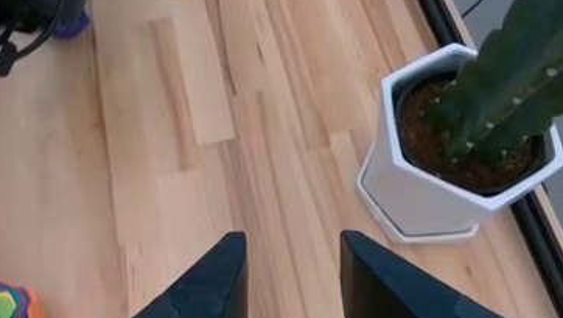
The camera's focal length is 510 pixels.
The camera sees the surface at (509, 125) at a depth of 0.342 meters.
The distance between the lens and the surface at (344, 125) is 0.554 meters.
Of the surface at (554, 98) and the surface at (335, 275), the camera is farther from the surface at (335, 275).
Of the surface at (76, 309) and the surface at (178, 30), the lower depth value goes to the surface at (76, 309).
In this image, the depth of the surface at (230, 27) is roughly 0.600 meters.
